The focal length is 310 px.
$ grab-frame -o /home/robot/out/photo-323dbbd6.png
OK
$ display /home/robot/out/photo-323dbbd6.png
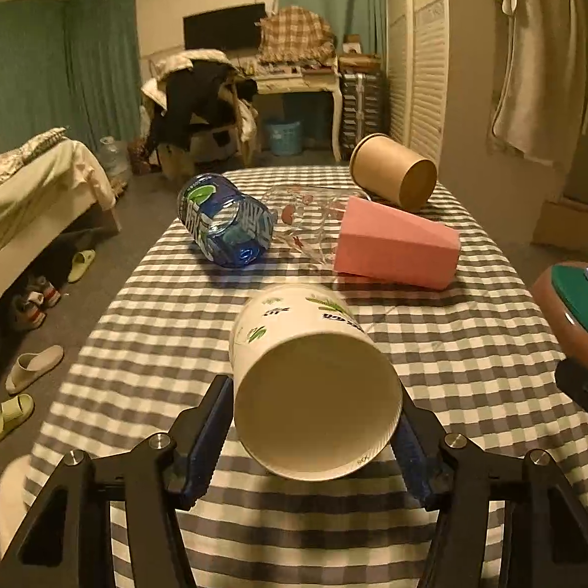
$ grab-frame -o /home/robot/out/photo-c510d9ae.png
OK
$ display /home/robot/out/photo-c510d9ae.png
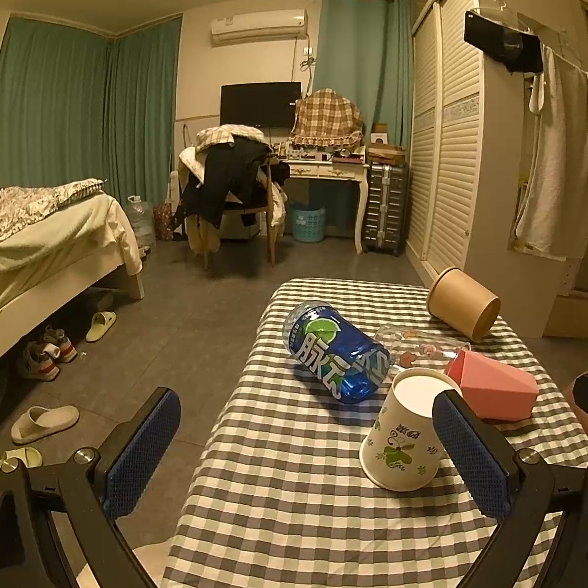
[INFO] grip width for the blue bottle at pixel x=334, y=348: 0.061 m
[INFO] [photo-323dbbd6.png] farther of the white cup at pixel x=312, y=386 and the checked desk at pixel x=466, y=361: the checked desk
